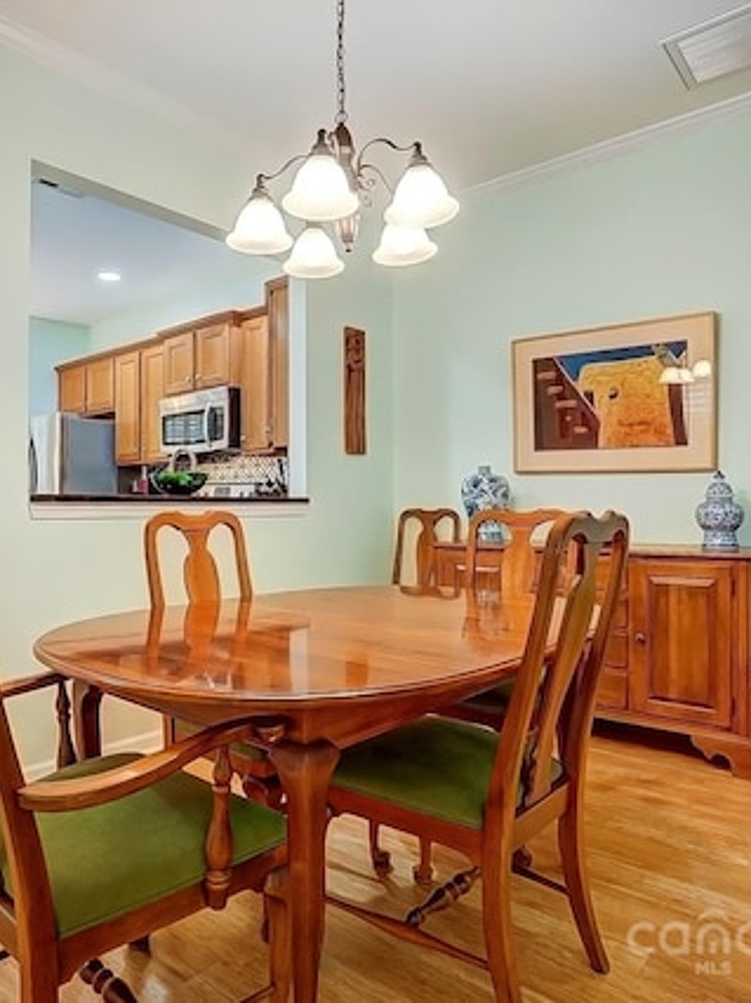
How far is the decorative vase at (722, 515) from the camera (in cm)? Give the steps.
Edge pixels: (719, 471), (719, 550)
Real span ~ 32.2 cm
Span in pixels = 550 - 471 = 79 px
Focal length ~ 730 px
Distance from the camera = focal length * real span / span in pixels = 730 * 32.2 / 79 = 297.5 cm
